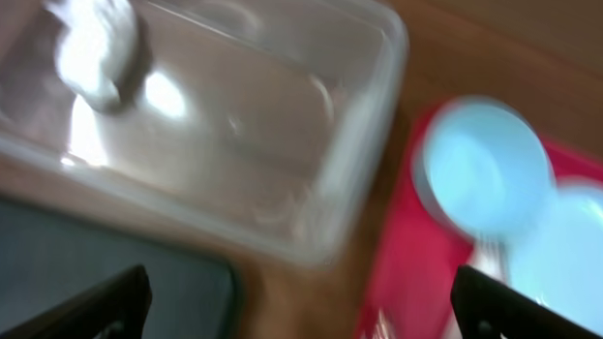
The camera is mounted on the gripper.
- I need to know which of pixel x=561, y=112 and pixel x=532, y=213 is farther from the camera.
- Pixel x=561, y=112.
- Along the viewing direction, how far away is pixel x=446, y=215? Round it. Don't use digits.
- Twenty-seven centimetres.
- Distance from pixel x=561, y=112 to pixel x=195, y=208? Round it. Don't use digits.
- Forty centimetres.
- Report the depth value at pixel x=129, y=57. Round it. Don't use digits.
- Twenty-eight centimetres.
- Tell me how far it is between pixel x=532, y=213 and pixel x=446, y=215. Round it. Don't use digits.
- Seven centimetres.
